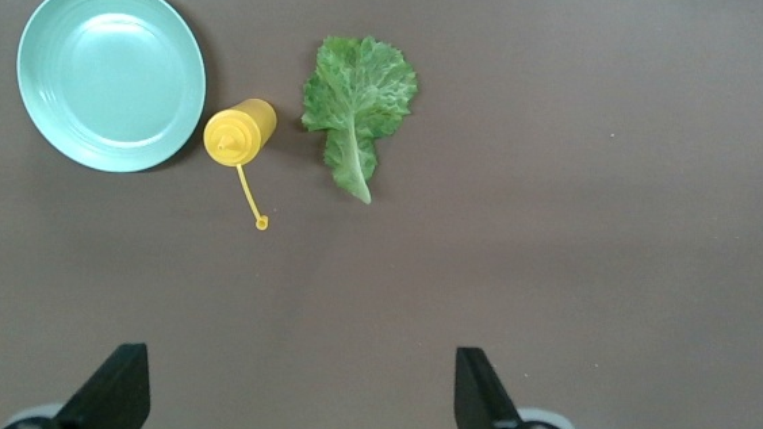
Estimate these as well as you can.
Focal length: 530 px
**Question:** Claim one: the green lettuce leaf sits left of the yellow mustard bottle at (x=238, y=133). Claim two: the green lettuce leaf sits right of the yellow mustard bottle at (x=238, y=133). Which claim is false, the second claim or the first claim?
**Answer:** the first claim

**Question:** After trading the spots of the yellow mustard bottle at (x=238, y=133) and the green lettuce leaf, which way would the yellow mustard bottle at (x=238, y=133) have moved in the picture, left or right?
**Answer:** right

